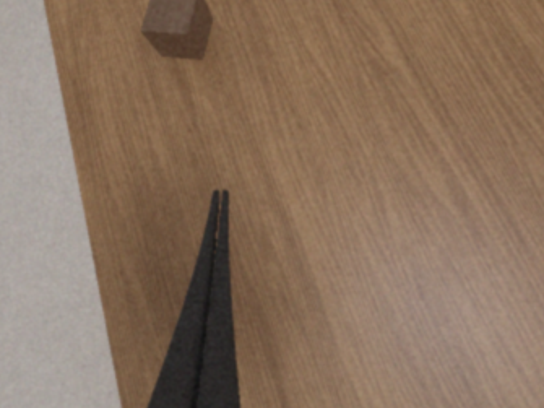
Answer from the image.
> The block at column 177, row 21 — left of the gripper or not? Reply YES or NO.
YES
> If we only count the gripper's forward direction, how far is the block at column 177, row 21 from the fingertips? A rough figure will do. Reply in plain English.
14 centimetres in the pointing direction.
